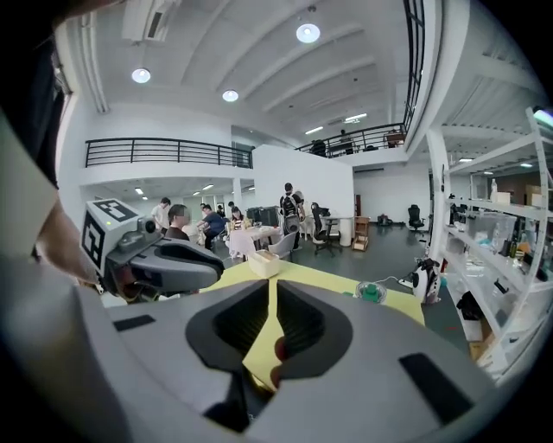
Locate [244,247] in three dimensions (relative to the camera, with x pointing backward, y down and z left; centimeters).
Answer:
(-203.3, 49.7, 48.0)

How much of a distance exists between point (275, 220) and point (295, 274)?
3786 millimetres

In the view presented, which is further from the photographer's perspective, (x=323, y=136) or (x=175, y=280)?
(x=323, y=136)

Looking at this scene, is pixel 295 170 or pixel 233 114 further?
pixel 233 114

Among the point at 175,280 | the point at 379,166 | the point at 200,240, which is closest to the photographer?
the point at 175,280

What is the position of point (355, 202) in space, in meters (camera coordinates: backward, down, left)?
(-4.469, -0.534, -3.066)

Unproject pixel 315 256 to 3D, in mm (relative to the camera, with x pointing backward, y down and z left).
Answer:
(-2694, 880, -892)

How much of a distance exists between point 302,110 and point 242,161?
4397mm

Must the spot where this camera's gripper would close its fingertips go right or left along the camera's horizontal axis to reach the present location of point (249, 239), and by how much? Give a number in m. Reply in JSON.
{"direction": "left", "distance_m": 0.377}

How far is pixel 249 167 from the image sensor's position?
587.3cm

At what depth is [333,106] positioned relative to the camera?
5335 millimetres

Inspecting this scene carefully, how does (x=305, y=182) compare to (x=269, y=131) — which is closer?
(x=305, y=182)

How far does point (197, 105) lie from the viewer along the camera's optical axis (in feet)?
12.146

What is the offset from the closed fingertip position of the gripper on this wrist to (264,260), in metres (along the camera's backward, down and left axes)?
(-0.683, 0.228, 0.056)

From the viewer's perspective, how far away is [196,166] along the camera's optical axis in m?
3.870

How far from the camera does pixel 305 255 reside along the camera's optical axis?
9.165 ft

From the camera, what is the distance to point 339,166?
10.616 ft

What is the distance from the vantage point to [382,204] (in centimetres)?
451.6

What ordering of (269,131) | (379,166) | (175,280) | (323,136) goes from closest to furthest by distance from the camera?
(175,280) < (379,166) < (269,131) < (323,136)

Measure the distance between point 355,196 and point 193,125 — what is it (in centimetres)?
668.1

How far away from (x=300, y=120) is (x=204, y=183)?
21.841 feet

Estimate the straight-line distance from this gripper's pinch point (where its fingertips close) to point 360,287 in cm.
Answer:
35.8

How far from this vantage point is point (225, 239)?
2630 mm

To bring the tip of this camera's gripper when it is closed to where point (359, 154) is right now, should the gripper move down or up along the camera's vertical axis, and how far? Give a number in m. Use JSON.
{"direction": "up", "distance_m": 2.185}

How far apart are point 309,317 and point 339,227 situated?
11.122 ft

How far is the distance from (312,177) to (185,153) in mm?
4402

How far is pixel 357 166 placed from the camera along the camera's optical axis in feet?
13.698
